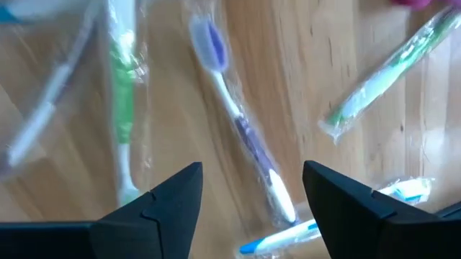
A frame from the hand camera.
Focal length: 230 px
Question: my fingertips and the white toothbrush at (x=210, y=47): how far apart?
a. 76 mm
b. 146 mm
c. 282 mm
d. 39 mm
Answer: a

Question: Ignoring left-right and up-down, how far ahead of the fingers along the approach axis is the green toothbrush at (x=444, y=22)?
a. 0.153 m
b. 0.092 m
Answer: b

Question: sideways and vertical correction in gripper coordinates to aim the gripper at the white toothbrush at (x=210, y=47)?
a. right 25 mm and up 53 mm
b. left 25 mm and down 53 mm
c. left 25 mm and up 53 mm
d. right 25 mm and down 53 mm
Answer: c

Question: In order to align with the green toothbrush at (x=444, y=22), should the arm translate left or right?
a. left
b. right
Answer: b

